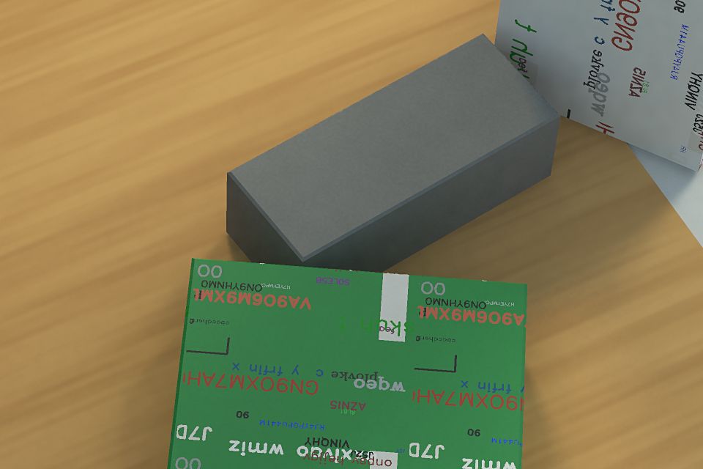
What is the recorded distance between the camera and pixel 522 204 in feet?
2.37

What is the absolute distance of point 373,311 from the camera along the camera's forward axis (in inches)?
26.36

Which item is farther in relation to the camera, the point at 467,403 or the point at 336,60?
the point at 336,60

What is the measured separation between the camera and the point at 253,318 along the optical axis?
2.187 ft

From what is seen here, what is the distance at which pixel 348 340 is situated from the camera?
664 mm

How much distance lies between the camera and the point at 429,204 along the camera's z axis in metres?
0.70

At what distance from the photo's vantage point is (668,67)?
70.5cm

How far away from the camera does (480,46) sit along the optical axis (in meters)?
0.72

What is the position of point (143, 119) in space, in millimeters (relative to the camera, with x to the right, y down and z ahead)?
(-56, -31, 734)

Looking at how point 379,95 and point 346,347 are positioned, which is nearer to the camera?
point 346,347

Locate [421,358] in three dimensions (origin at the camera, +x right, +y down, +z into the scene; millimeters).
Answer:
(17, 30, 662)

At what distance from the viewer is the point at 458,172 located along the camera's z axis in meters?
0.69

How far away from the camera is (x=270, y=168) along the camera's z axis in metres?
0.69

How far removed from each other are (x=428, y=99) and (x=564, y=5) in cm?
4.2

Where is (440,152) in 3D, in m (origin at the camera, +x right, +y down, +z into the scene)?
(0.023, -0.021, 0.698)

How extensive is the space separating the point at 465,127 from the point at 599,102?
0.148ft

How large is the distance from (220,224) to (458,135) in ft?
0.22

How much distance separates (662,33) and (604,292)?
0.07 metres

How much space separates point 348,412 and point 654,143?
131 mm

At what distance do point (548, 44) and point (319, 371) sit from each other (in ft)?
0.39
